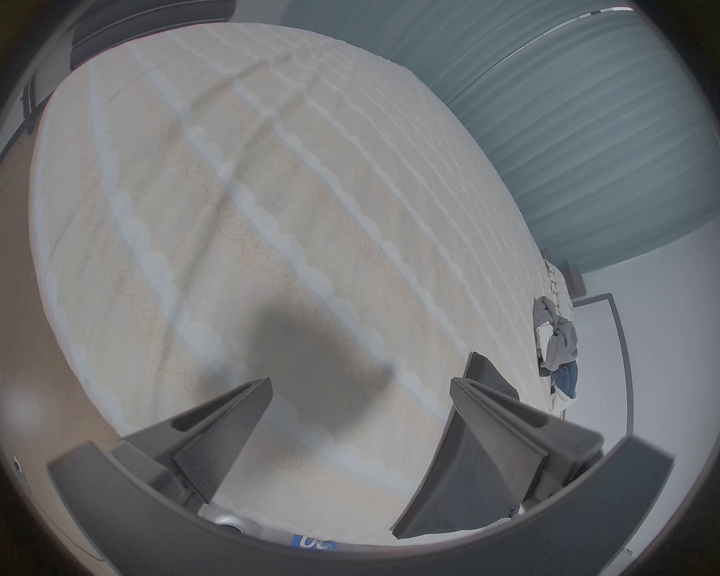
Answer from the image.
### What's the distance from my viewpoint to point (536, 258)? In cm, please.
78 centimeters

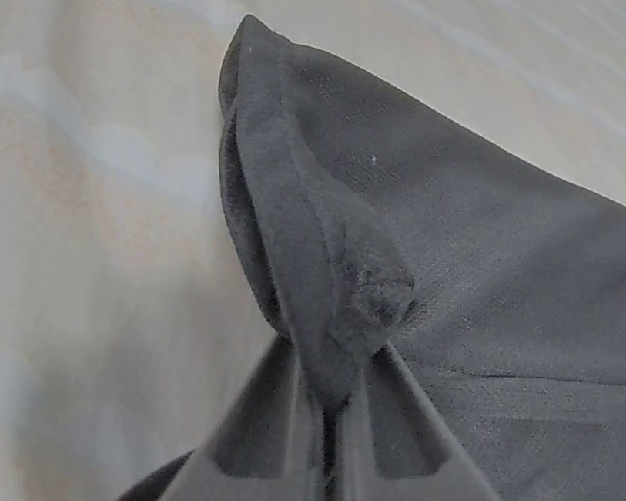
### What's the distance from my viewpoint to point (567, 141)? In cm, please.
20 centimeters

